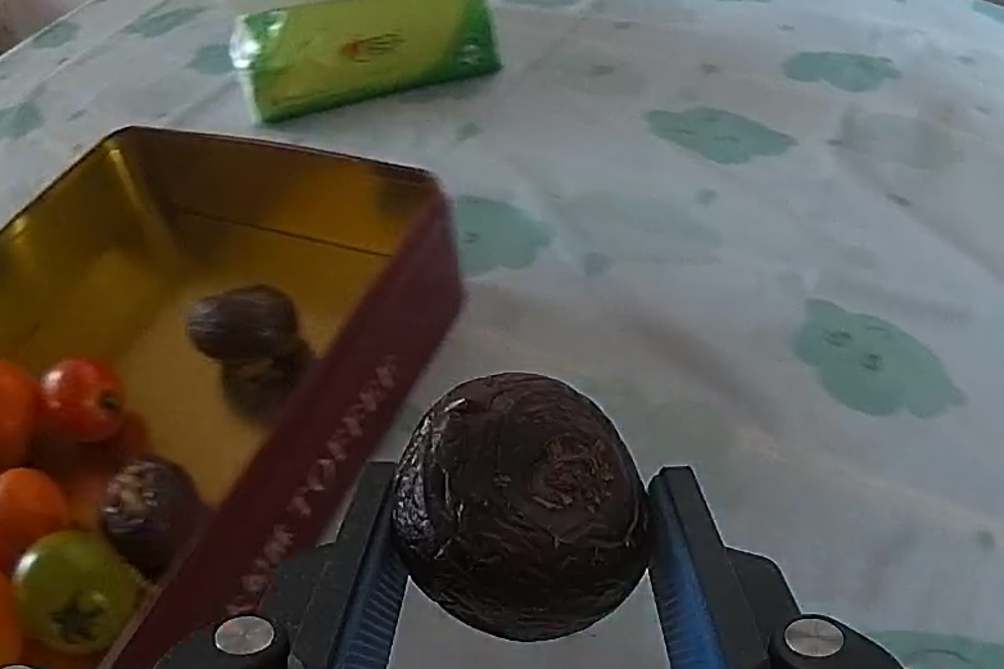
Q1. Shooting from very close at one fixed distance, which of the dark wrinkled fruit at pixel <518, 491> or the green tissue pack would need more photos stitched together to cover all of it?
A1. The green tissue pack.

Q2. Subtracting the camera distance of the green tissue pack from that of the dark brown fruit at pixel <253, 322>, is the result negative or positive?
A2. Negative.

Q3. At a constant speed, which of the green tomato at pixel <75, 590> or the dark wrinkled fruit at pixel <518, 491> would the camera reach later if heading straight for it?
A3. The green tomato.

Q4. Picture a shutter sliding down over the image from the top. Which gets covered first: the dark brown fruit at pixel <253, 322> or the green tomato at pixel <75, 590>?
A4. The dark brown fruit.

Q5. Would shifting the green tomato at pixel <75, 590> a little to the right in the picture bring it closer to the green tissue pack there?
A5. Yes.

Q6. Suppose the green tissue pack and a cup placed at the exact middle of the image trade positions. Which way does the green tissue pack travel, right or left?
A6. Right.

